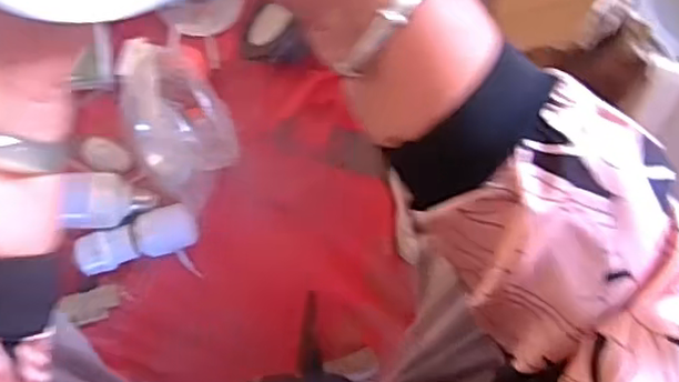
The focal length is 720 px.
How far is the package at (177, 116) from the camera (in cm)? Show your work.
Edge pixels: (122, 51), (216, 181)
Actual span ≈ 16.7 cm
Span in the image = √((216 − 122)² + (181 − 51)²) = 160 px
Distance from the camera = focal length × actual span / span in the image = 720 × 16.7 / 160 = 75.2 cm
